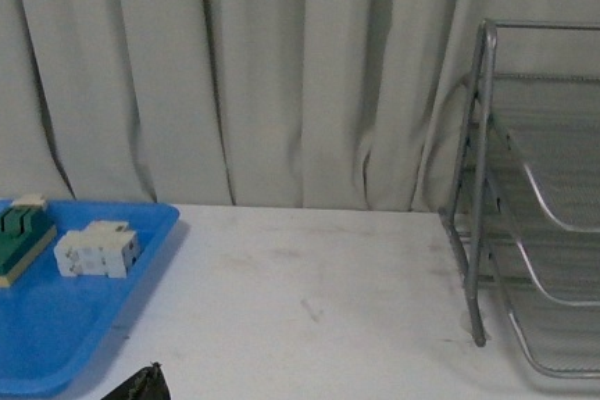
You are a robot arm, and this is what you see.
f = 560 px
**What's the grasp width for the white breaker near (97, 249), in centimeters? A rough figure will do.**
Roughly 9 cm.

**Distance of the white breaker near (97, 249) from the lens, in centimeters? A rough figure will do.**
Roughly 59 cm.

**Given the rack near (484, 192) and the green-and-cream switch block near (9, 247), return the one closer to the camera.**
The rack is closer to the camera.

